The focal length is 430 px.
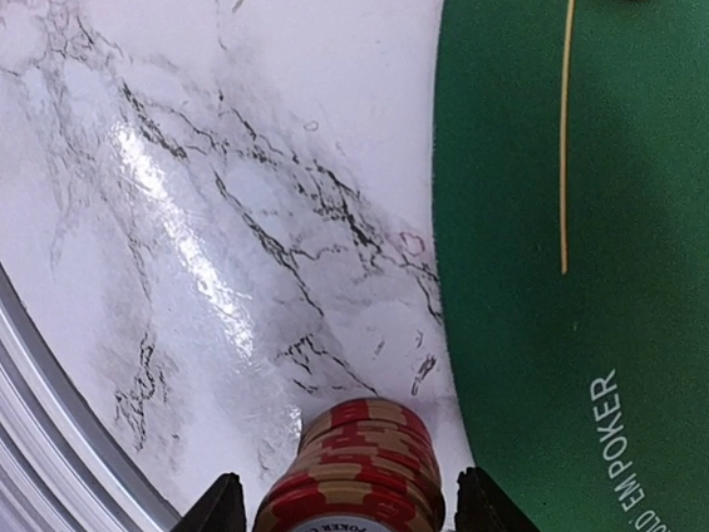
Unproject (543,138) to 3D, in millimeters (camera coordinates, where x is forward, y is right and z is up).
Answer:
(108, 52, 35)

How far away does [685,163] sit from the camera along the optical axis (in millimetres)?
110

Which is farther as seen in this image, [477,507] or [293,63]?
[293,63]

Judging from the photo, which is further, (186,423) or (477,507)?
(186,423)

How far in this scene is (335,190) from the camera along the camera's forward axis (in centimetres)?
11.1

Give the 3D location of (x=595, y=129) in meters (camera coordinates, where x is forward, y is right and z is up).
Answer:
(0.108, 0.070, 0.040)

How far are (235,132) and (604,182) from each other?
105mm

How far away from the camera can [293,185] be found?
11.0 centimetres

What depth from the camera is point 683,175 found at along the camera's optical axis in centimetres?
11.1

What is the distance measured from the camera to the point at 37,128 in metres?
0.105

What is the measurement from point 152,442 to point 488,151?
0.134 m

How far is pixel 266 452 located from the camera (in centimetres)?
12.2

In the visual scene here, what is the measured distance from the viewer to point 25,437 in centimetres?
12.3

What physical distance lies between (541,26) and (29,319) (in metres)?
0.183

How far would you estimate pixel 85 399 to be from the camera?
0.390ft

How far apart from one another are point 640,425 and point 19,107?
23.6cm

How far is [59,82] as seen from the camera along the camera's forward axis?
0.103 meters

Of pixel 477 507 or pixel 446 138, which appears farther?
pixel 446 138

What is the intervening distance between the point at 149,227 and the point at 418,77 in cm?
8.4

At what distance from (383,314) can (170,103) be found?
0.083 metres

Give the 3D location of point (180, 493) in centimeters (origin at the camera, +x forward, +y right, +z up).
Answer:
(12.5, -5.9, -7.7)
